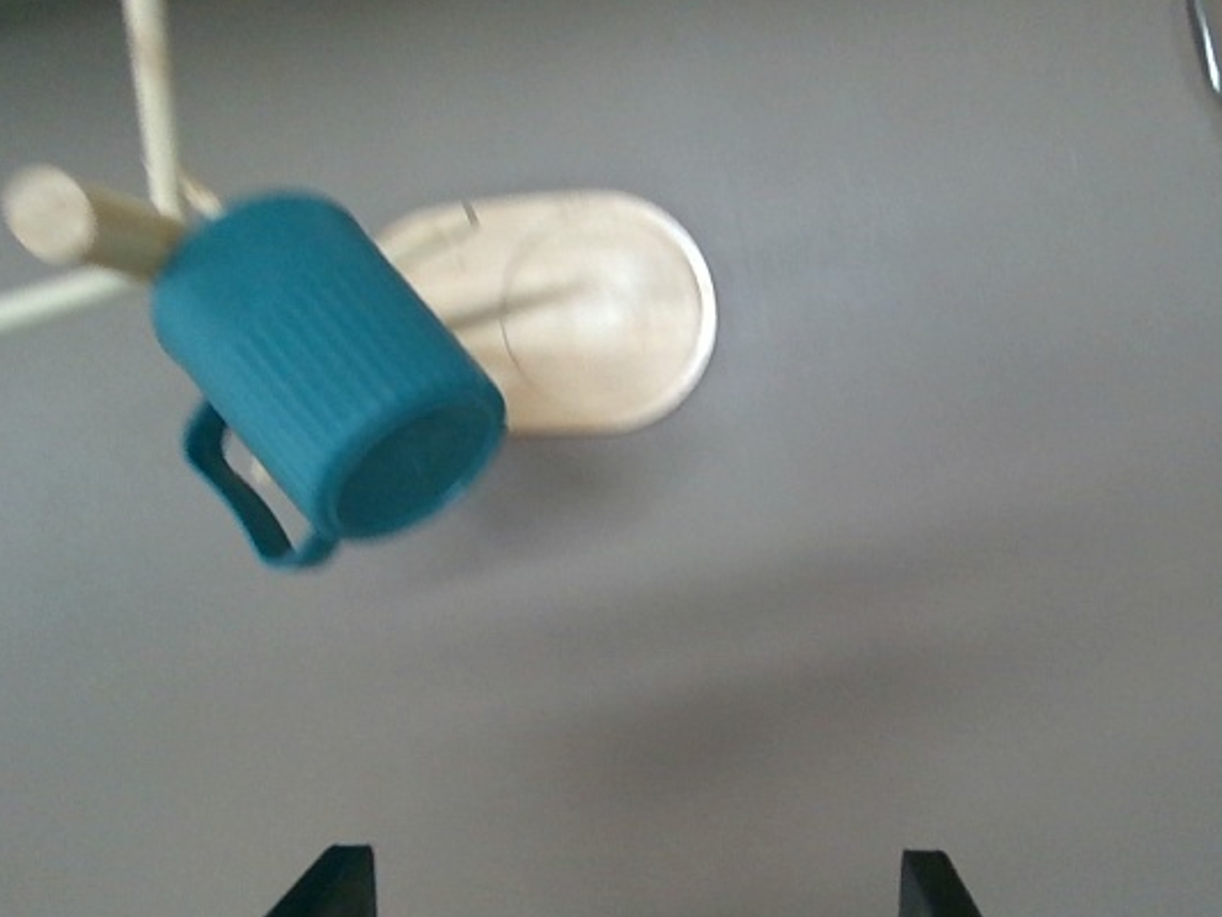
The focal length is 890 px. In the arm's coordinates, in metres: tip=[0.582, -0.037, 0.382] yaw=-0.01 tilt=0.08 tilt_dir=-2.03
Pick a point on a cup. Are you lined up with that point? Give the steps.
Cup: pixel (315, 358)
Spot straight below the gripper: (702, 532)
Error right in the picture ≈ -0.111 m
Error up in the picture ≈ 0.099 m
Picture right, in the arm's axes = (cos(yaw), sin(yaw)) = (cos(-0.01), sin(-0.01)) = (1.000, -0.010)
Picture up, in the arm's axes = (-sin(yaw), cos(yaw)) = (0.010, 1.000)
Move = error right × picture right + error up × picture up = -0.111 × (1.000, -0.010) + 0.099 × (0.010, 1.000) = (-0.110, 0.100) m
Goal = tip + move = (0.582, -0.037) + (-0.110, 0.100) = (0.472, 0.063) m
Distance to move = √((-0.110)² + 0.100²) = 0.149 m
Lined up (within 0.02 m)? 0.149 ≥ 0.02, so no
